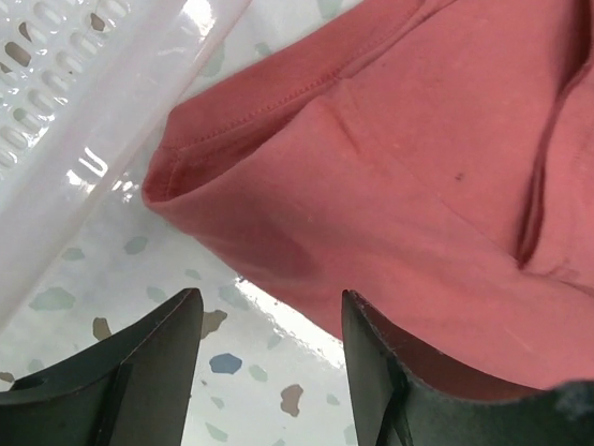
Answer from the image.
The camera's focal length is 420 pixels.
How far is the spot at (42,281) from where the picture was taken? 187 millimetres
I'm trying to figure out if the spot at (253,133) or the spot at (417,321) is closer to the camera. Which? the spot at (253,133)
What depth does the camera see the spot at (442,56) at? 185 millimetres
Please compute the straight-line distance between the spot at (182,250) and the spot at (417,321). 120 millimetres
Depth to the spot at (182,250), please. 192 millimetres
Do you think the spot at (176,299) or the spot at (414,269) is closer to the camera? the spot at (176,299)
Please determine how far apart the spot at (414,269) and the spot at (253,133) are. 99 millimetres
